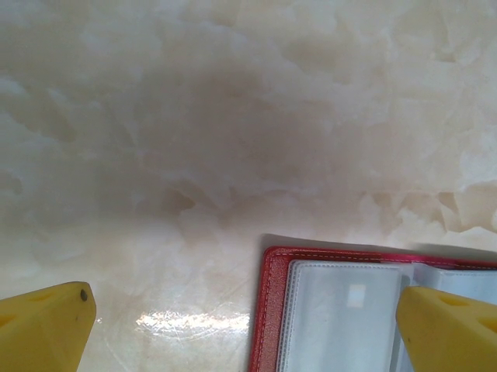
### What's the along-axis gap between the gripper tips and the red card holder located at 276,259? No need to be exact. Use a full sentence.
The forward distance from the fingertips along the approach axis to the red card holder located at 276,259 is 4 cm.

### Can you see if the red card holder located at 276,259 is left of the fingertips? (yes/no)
no

